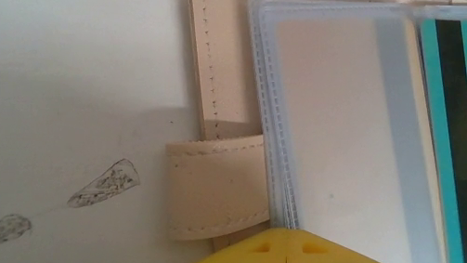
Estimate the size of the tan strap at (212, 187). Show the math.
Physical span ~ 2.4 cm
Edge pixels: (169, 191), (266, 184)
Span in pixels = sqrt((266 - 169)**2 + (191 - 184)**2) = 97 px
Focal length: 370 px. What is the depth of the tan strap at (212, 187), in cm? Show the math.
Depth = focal length * physical span / span in pixels = 370 * 2.4 / 97 = 9.2 cm
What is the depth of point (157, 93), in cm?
9.0
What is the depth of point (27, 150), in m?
0.077
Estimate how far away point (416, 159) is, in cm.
11.9
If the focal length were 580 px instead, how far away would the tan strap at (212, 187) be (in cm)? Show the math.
Depth = focal length * physical span / span in pixels = 580 * 2.4 / 97 = 14.4 cm
